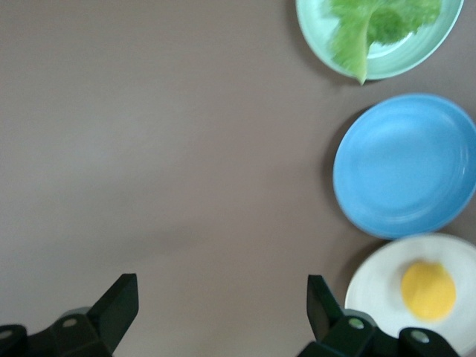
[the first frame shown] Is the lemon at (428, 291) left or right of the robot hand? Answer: Right.
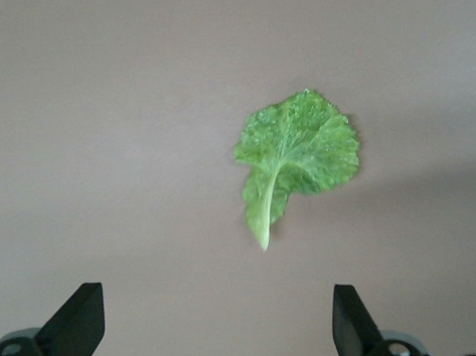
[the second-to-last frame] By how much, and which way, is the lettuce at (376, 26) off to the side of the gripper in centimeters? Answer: 18.1 centimeters to the right.
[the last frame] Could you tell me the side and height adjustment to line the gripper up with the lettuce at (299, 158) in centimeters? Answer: 7.0 centimeters to the right / 4.1 centimeters up.
